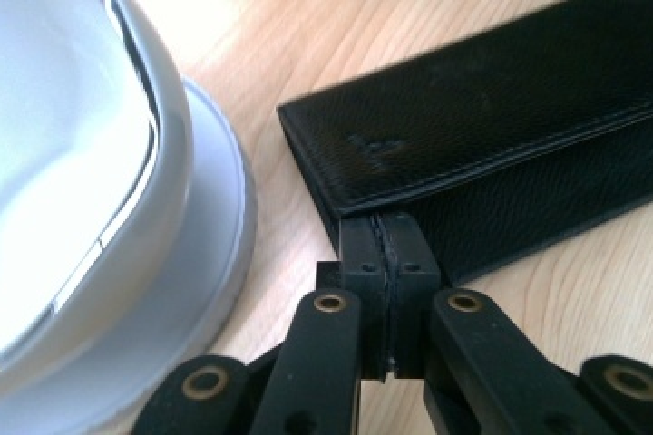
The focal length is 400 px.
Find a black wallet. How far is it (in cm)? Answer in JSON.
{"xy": [516, 135], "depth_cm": 11.5}
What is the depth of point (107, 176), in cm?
15.6
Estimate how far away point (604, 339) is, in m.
0.139
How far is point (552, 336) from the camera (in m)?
0.140
